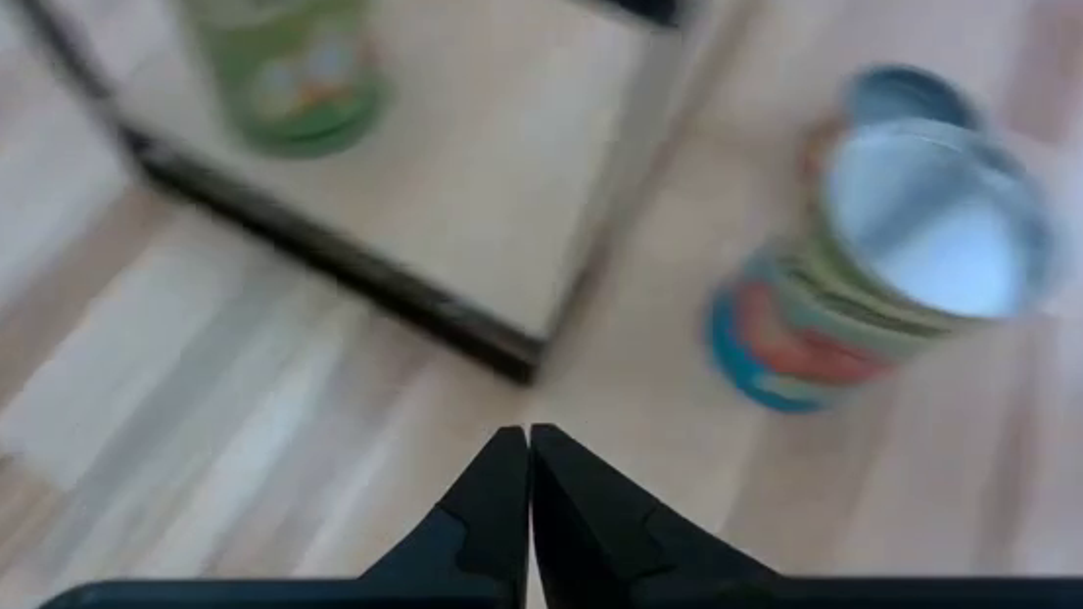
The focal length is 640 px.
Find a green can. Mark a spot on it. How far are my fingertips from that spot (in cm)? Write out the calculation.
Where the fingertips would meet: pixel (527, 454), depth ≈ 11.0 cm
Green can: pixel (281, 34), depth ≈ 19.1 cm
Ahead = object depth - fingertip depth = 19.1 - 11.0 = 8.1 cm
Right of the fingertips ≈ -6.7 cm
Down from the fingertips ≈ -11.3 cm
Distance = √(ahead² + right² + down²) = √(8.1² + (-6.7)² + (-11.3)²) = 15.4 cm
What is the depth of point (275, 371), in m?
0.258
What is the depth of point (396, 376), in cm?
25.9
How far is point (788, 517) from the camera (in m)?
0.245
